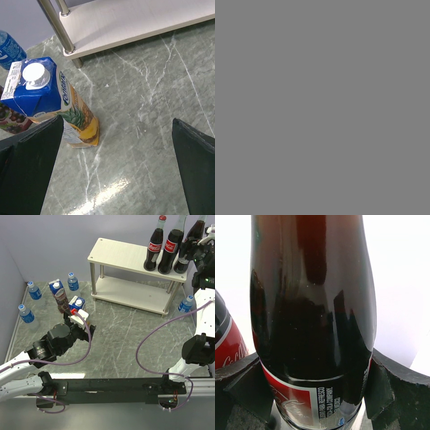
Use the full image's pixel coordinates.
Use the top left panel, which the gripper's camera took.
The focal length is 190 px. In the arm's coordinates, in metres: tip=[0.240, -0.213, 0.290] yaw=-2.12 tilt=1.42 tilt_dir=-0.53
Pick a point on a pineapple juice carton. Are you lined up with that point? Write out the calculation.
Pineapple juice carton: at (42, 93)
Where the gripper would land if lowered vertically: (138, 177)
Offset right in the picture ≈ -0.106 m
Offset up in the picture ≈ 0.068 m
Picture right, in the arm's axes = (cos(yaw), sin(yaw)) = (cos(-2.12), sin(-2.12)) = (-0.522, -0.853)
Picture up, in the arm's axes = (-sin(yaw), cos(yaw)) = (0.853, -0.522)
Move = offset right * picture right + offset up * picture up = -0.106 * (-0.522, -0.853) + 0.068 * (0.853, -0.522) = (0.113, 0.055) m
Target = tip + move = (0.240, -0.213) + (0.113, 0.055) = (0.353, -0.158) m
Distance to move = sqrt(0.113^2 + 0.055^2) = 0.126 m
Lined up (within 0.02 m)? 0.126 >= 0.02, so no
